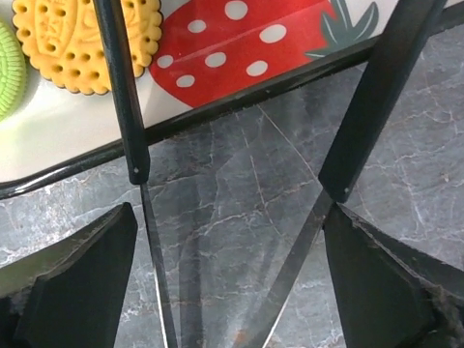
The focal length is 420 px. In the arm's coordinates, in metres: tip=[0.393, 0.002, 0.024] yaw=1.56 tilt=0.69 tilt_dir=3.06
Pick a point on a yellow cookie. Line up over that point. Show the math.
Yellow cookie: pixel (58, 11)
Spot straight below the gripper: (227, 200)
Error right in the image ~ -0.056 m
Error up in the image ~ 0.069 m
Image right, in the arm's axes = (cos(yaw), sin(yaw)) = (cos(1.56), sin(1.56)) = (0.011, 1.000)
Image up, in the arm's axes = (-sin(yaw), cos(yaw)) = (-1.000, 0.011)
Move = error right * image right + error up * image up = -0.056 * (0.011, 1.000) + 0.069 * (-1.000, 0.011) = (-0.070, -0.055) m
New position = tip + move = (0.393, 0.002) + (-0.070, -0.055) = (0.323, -0.053) m
Distance to move = sqrt((-0.070)**2 + (-0.055)**2) = 0.089 m
Already lined up (within 0.02 m)? 0.089 >= 0.02, so no
